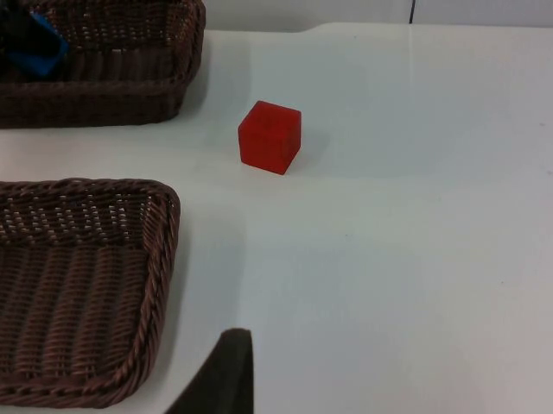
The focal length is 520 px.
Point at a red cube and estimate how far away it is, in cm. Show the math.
Location: (270, 135)
Edge pixels: (260, 168), (277, 105)
Span in pixels = √((277 - 260)² + (168 - 105)²) = 65 px
Real span ≈ 6.6 cm
Depth = focal length · real span / span in pixels = 520 · 6.6 / 65 = 52.8 cm
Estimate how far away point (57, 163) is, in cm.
56.4
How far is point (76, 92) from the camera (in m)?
0.535
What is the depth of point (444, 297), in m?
0.439
